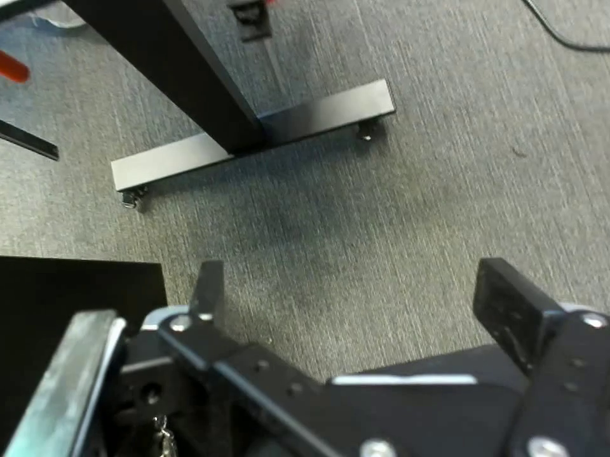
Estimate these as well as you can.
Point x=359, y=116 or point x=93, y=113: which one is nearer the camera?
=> Point x=359, y=116
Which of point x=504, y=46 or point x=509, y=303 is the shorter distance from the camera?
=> Point x=509, y=303
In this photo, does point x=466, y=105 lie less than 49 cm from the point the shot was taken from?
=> No
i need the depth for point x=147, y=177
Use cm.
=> 98.6 cm
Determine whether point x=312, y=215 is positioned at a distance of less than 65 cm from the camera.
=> No
